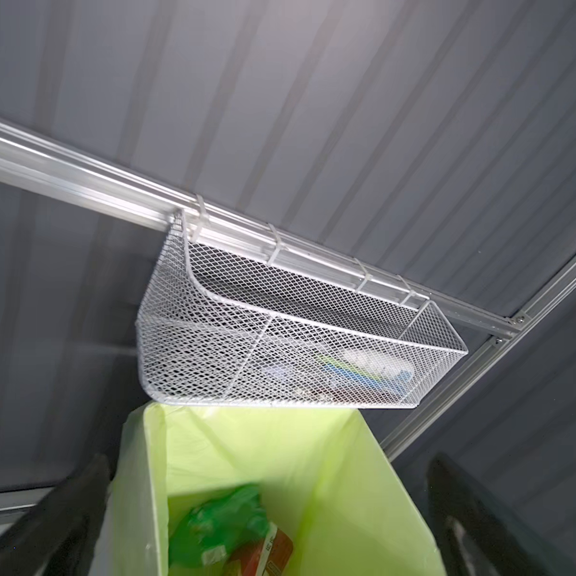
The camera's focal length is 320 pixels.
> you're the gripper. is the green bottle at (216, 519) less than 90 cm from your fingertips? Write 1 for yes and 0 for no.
1
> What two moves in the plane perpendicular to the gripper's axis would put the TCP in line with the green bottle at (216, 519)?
6.4 cm to the left, 37.0 cm down
